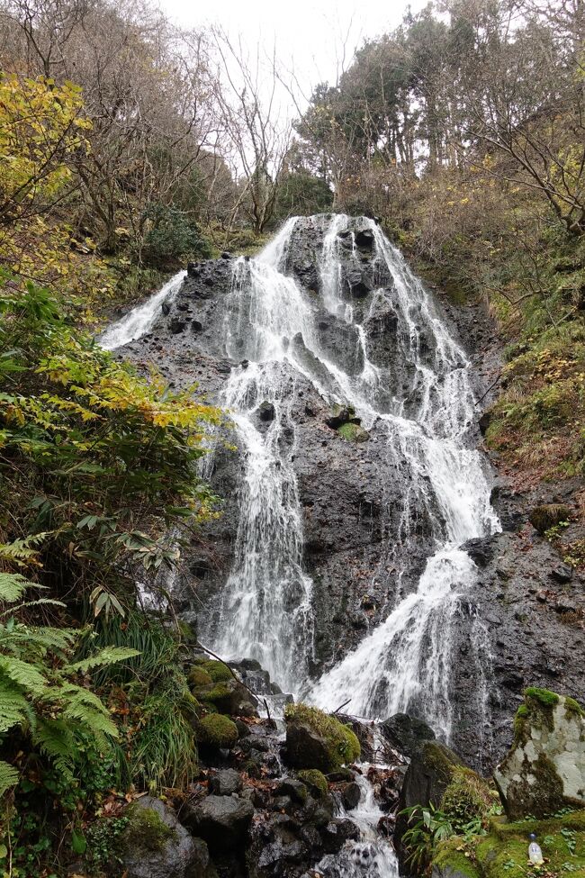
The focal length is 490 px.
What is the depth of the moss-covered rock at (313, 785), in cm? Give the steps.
Edge pixels: (301, 770), (325, 796)
Actual span: about 32.5 cm
Span in the image = sqrt((325 - 301)^2 + (796 - 770)^2) = 35 px
Distance = focal length * actual span / span in the image = 490 * 32.5 / 35 = 455.0 cm
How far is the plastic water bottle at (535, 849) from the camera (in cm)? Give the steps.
Edge pixels: (531, 833), (539, 866)
Actual span: about 17.5 cm
Span in the image = sqrt((539 - 531)^2 + (866 - 833)^2) = 34 px
Distance = focal length * actual span / span in the image = 490 * 17.5 / 34 = 252.2 cm
